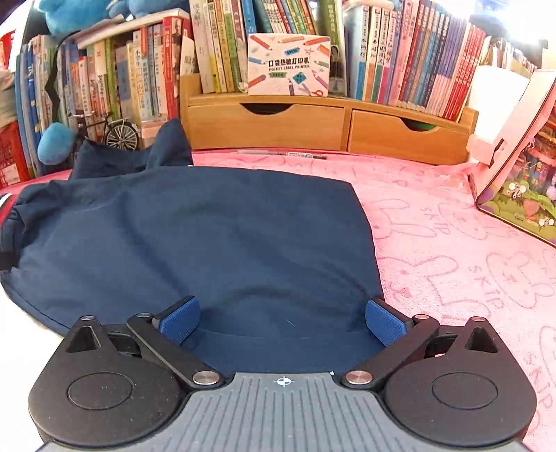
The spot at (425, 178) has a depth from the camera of 34 cm.
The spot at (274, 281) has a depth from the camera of 16 cm.
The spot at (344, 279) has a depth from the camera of 16 cm.
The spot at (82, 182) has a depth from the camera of 22 cm.
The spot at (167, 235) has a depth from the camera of 18 cm.
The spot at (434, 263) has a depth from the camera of 20 cm.
